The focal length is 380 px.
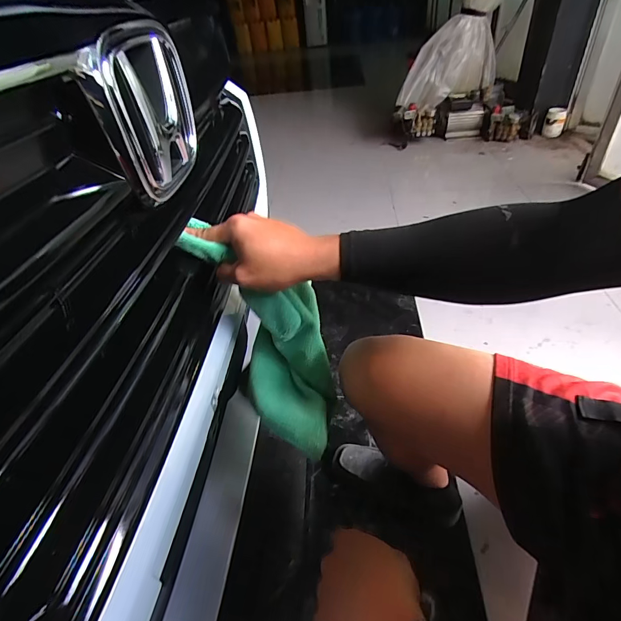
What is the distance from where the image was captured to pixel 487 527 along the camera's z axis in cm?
73.1

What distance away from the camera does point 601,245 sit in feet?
1.09

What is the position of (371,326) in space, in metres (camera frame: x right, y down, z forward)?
(0.193, 0.052, 1.196)

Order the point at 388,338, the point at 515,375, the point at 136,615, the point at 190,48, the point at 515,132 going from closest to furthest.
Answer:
the point at 136,615
the point at 515,375
the point at 388,338
the point at 190,48
the point at 515,132

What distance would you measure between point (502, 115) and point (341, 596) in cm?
276.2

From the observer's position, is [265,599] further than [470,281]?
Yes

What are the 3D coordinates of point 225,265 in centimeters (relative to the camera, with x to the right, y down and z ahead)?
(-8.9, -4.7, 39.3)

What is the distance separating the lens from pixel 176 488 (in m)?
0.35

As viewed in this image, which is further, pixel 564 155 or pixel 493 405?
pixel 564 155

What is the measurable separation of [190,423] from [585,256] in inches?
16.35

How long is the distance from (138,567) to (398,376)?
290 millimetres

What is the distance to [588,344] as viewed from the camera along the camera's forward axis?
3.510ft

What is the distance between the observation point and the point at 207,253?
388mm

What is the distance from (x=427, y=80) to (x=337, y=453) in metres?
2.42

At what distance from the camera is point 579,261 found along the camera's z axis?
1.130 feet

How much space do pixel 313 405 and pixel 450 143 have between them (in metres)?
2.61

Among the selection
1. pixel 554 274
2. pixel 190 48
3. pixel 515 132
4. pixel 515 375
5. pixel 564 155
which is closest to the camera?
pixel 554 274

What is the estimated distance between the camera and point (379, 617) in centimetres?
24.4

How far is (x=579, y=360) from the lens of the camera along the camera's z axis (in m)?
1.08

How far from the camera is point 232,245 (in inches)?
15.27

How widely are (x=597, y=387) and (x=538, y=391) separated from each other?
70 millimetres

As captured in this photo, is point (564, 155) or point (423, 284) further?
point (564, 155)

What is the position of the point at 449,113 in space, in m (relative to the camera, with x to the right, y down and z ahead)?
(0.922, -1.303, 2.489)
